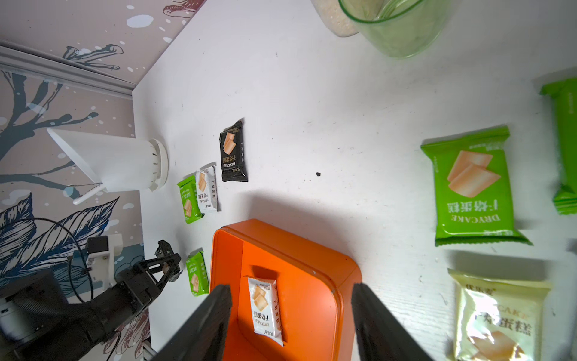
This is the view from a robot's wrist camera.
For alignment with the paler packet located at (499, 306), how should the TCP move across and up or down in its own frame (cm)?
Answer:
14.9 right, then 5.2 down
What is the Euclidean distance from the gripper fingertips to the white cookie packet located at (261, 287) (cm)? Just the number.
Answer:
20.5
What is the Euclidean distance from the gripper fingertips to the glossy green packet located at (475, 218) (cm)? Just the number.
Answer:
15.1
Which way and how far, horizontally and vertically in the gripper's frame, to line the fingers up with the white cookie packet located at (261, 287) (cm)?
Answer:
3.8 left, then 16.0 down
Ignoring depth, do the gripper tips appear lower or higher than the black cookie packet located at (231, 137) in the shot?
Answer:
lower
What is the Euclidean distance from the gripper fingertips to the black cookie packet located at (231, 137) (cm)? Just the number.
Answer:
26.3
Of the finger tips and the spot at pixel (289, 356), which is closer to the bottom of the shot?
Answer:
the spot at pixel (289, 356)
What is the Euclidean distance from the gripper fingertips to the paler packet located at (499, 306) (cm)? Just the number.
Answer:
16.1
